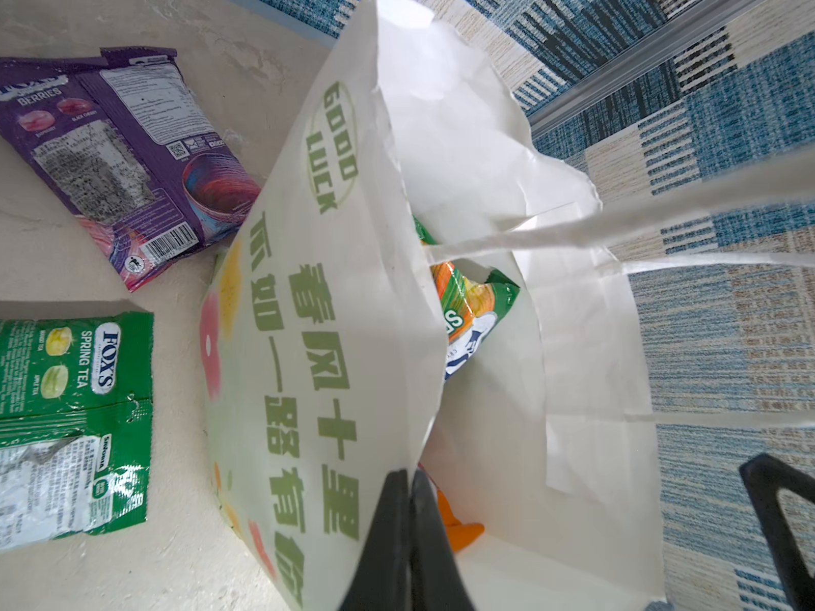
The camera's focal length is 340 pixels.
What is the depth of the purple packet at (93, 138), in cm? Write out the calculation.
Actual span ≈ 13.3 cm
Opposite edges: (45, 181), (176, 66)
Apparent span = sqrt((176 - 45)^2 + (181 - 66)^2) = 174 px
Depth = focal length * actual span / apparent span = 340 * 13.3 / 174 = 26.0 cm
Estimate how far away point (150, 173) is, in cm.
25.9
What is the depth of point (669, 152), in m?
0.519
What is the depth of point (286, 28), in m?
0.387
